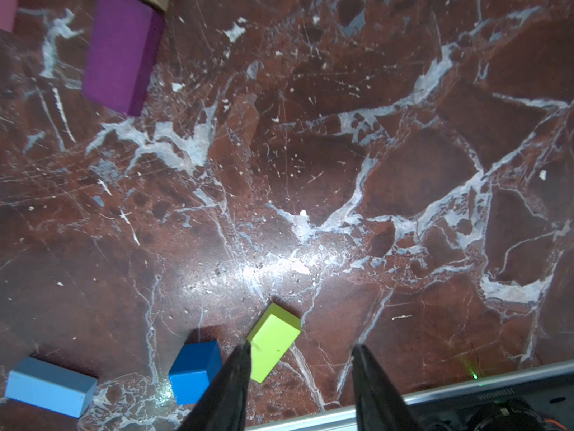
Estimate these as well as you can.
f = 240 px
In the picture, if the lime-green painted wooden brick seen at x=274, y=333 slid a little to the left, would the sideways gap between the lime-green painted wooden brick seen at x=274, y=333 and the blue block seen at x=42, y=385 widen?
no
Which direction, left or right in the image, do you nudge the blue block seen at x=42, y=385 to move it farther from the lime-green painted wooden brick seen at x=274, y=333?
left
